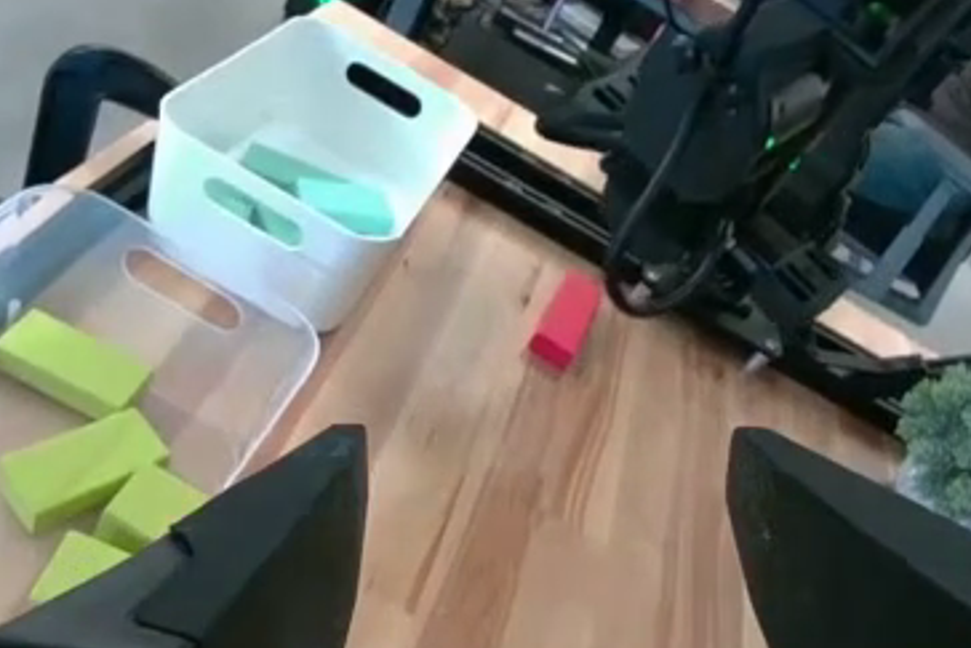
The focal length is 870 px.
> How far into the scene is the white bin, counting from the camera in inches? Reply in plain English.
The camera is 22.8 inches from the white bin.
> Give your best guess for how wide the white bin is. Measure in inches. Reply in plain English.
Somewhere near 5.9 inches.
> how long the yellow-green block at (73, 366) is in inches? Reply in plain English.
It comes to about 2.4 inches.
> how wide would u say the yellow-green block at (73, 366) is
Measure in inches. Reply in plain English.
1.2 inches
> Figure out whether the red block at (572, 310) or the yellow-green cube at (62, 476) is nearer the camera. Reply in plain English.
Looks like the yellow-green cube.
